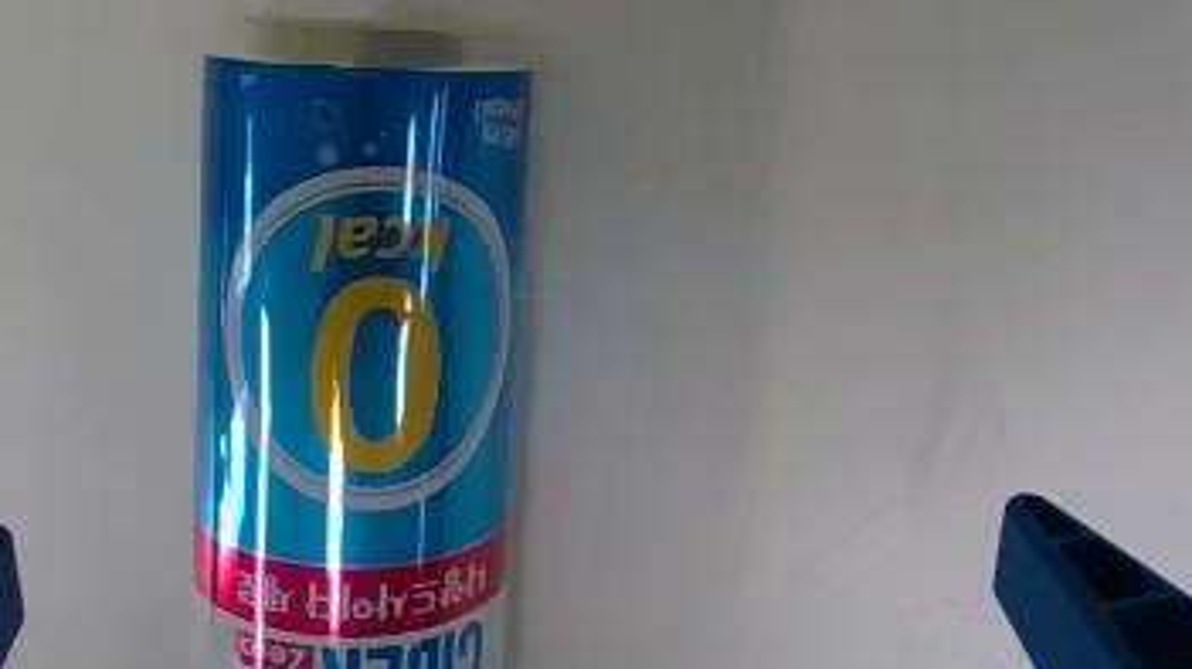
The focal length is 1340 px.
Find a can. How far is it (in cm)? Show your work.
Position in the image: (361, 242)
Edges: (198, 451), (507, 460)
Size in the image = sqrt((507 - 198)^2 + (460 - 451)^2) = 309 px
Real size ≈ 4.8 cm
Depth = focal length * real size / size in the image = 1340 * 4.8 / 309 = 20.8 cm
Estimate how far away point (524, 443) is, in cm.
24.2
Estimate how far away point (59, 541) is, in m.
0.272
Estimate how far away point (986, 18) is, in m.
0.213
